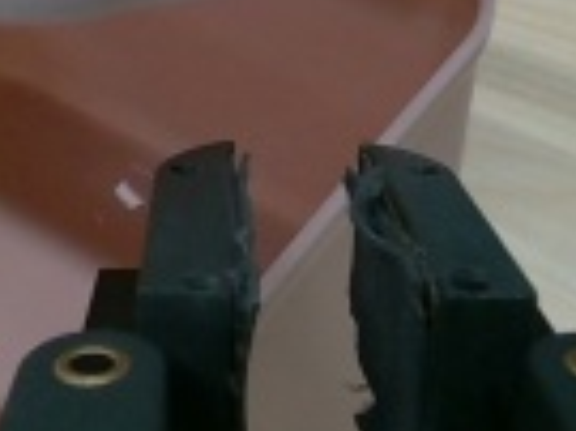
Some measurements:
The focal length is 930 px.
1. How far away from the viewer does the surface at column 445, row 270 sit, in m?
0.080
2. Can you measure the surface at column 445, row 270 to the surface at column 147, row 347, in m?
0.026
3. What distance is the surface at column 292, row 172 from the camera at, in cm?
29.3
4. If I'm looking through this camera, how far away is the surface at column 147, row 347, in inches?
2.9
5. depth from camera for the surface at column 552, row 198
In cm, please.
31.6
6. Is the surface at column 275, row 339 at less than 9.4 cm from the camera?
no
